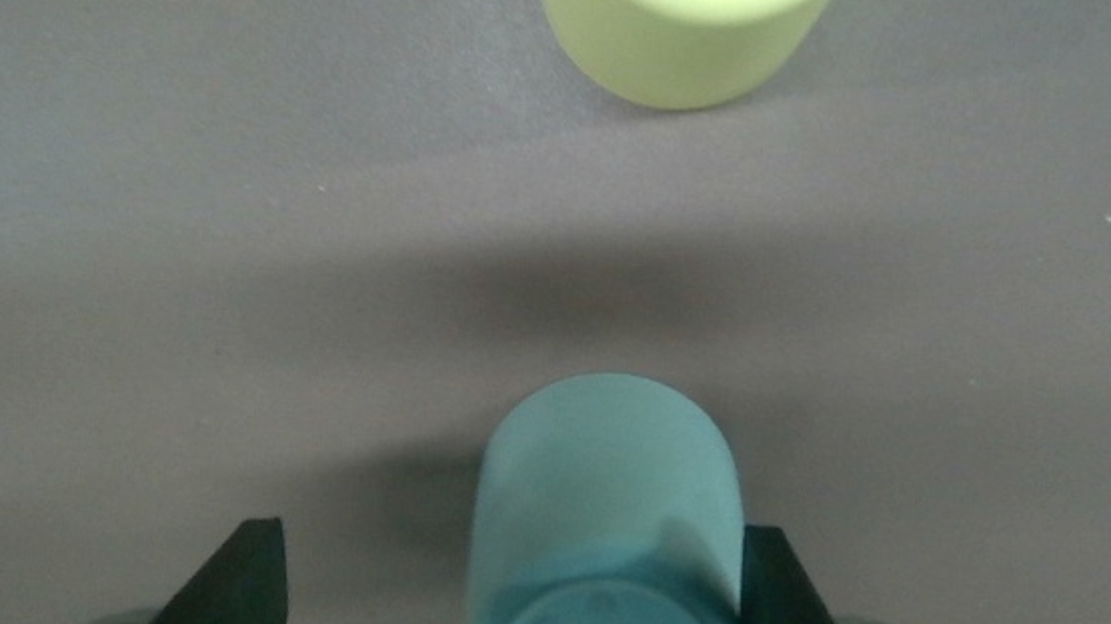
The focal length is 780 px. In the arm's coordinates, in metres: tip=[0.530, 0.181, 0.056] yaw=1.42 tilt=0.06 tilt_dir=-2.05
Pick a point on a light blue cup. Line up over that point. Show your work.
Light blue cup: pixel (609, 523)
Where the gripper would land: (520, 542)
Gap right in the picture ≈ 0.019 m
Gap up in the picture ≈ 0.010 m
Picture right, in the arm's axes = (cos(yaw), sin(yaw)) = (cos(1.42), sin(1.42)) = (0.150, 0.989)
Picture up, in the arm's axes = (-sin(yaw), cos(yaw)) = (-0.989, 0.150)
Move = gap right · picture right + gap up · picture up = 0.019 · (0.150, 0.989) + 0.010 · (-0.989, 0.150) = (-0.007, 0.020) m
New position = tip + move = (0.530, 0.181) + (-0.007, 0.020) = (0.523, 0.201) m
Length of the move = √((-0.007)² + 0.020²) = 0.021 m
Lined up already (within 0.02 m)? 0.021 ≥ 0.02, so no
